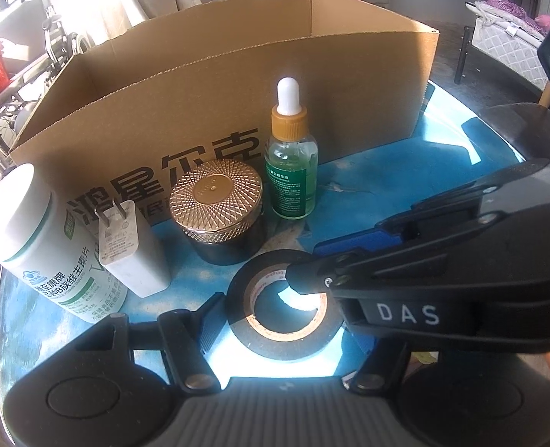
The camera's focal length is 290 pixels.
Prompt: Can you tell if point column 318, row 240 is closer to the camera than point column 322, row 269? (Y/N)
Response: N

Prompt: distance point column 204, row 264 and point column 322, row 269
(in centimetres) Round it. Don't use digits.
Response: ten centimetres

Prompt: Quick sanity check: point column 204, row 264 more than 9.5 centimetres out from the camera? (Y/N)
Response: Y

